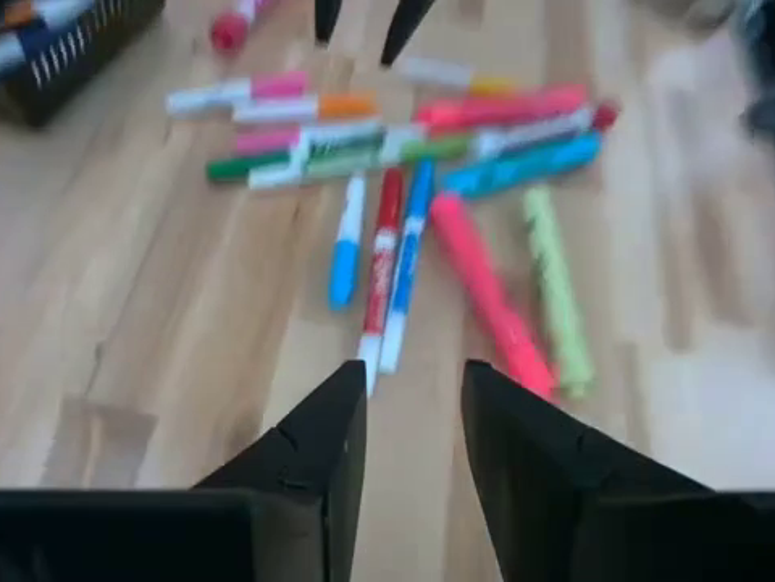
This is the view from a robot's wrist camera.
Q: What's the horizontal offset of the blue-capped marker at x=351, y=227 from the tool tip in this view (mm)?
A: 21 millimeters left
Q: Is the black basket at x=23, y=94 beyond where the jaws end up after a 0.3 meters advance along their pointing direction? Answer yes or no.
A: No
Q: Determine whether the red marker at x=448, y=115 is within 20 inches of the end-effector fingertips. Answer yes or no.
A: Yes
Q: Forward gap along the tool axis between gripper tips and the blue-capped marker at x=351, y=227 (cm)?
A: Approx. 17.4 centimeters
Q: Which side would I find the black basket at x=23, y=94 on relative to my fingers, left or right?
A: Left
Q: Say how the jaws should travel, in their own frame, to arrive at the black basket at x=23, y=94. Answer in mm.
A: 182 millimeters left, 62 millimeters up, 177 millimeters forward
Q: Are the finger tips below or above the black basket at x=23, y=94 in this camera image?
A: Below
